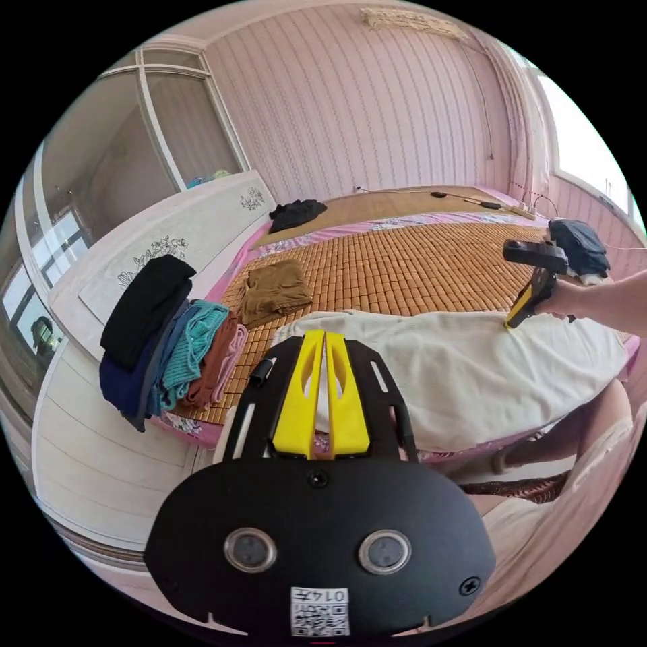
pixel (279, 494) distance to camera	4.1 cm.
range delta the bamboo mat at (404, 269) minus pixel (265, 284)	-10.7 cm.
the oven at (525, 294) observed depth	No oven in view.
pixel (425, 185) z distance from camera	129.2 cm.
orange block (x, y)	Not in view.
